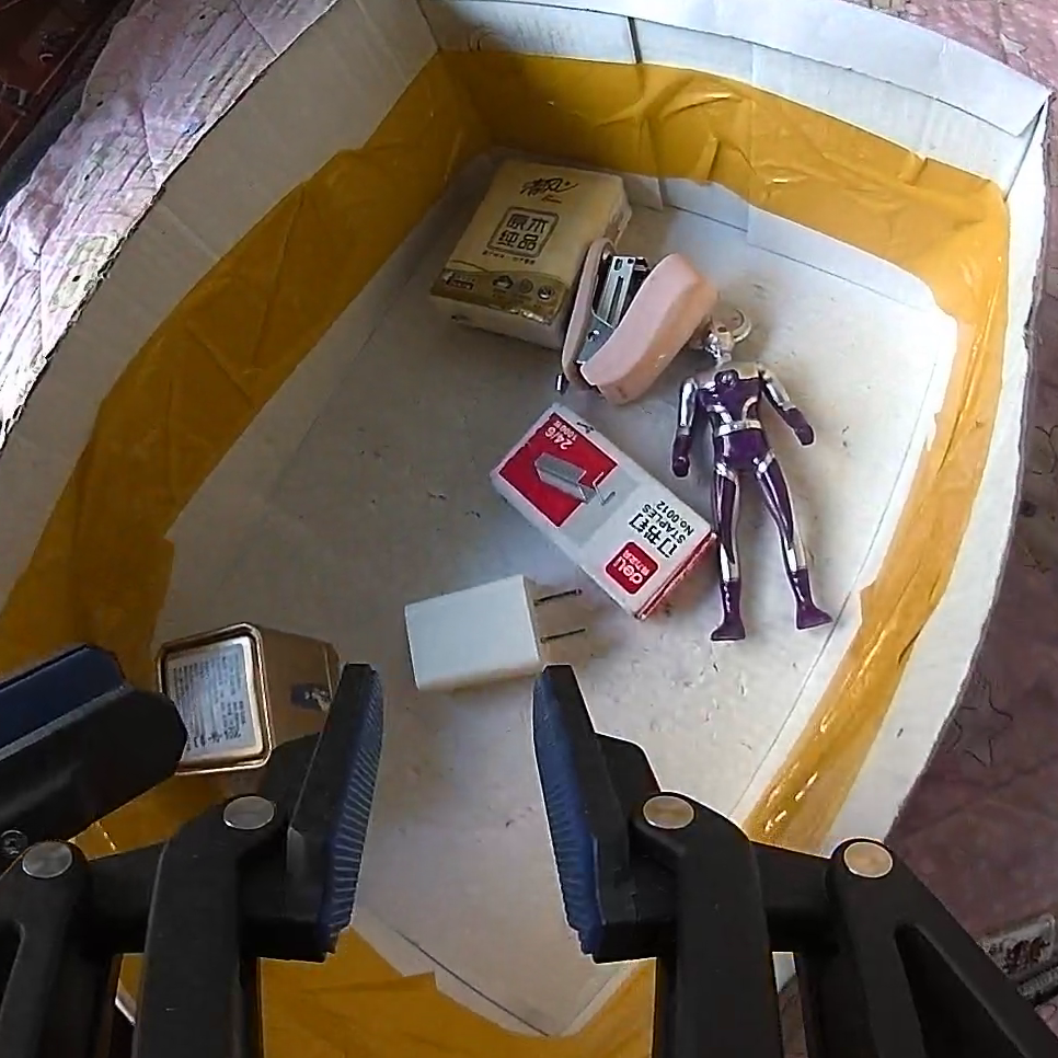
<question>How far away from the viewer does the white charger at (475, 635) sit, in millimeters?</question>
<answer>Looks like 210 millimeters.</answer>
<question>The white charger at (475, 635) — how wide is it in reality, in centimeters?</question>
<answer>Roughly 3.0 centimeters.</answer>
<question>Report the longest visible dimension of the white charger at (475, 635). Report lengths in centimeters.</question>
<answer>Maybe 5.9 centimeters.</answer>
